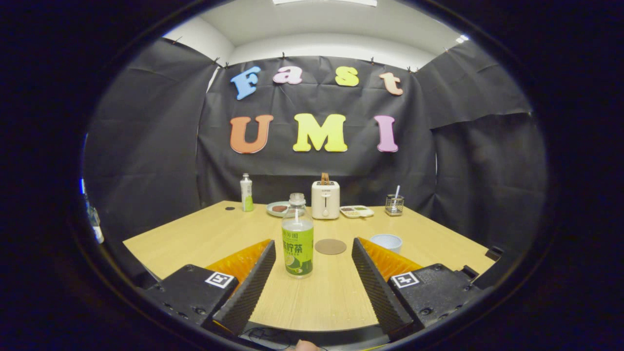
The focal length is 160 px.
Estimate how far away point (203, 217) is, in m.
0.563
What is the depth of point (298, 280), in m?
0.250
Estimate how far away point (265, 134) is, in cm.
96.1
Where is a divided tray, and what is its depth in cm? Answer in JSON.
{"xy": [357, 211], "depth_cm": 74.0}
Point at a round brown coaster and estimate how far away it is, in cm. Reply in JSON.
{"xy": [330, 245], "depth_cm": 41.4}
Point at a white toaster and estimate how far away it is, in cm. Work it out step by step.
Position in the image: (325, 200)
Edge pixels: (311, 196), (340, 196)
Apparent span = 340 - 311 = 29 px
True span: about 12.2 cm
Distance from the camera = focal length * true span / apparent span = 160 * 12.2 / 29 = 67.3 cm
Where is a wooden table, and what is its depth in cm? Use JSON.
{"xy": [194, 233], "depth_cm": 38.3}
